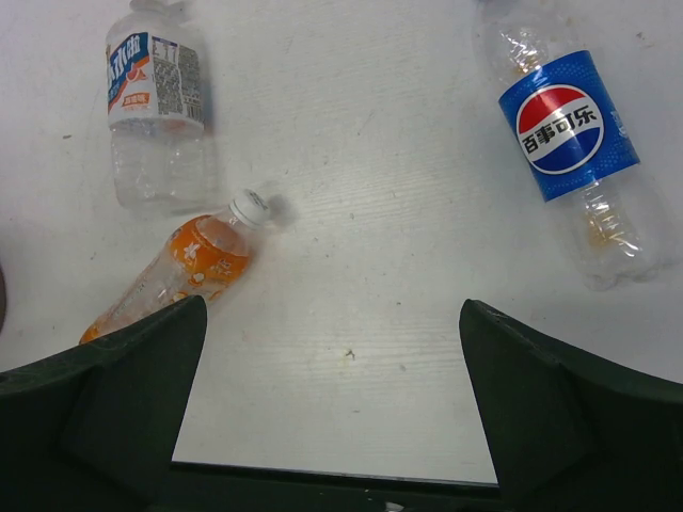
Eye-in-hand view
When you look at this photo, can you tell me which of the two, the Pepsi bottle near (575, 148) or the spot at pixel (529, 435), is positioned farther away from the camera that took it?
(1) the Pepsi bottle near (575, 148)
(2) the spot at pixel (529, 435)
(1)
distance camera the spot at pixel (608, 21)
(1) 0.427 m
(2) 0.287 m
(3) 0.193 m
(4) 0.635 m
(2)
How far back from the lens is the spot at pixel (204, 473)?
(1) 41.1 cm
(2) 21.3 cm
(1)
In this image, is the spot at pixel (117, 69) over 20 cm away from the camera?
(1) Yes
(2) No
(1)
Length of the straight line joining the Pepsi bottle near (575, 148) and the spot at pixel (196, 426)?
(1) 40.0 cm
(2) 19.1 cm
(1)
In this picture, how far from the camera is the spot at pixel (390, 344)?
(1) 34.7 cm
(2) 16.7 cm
(1)
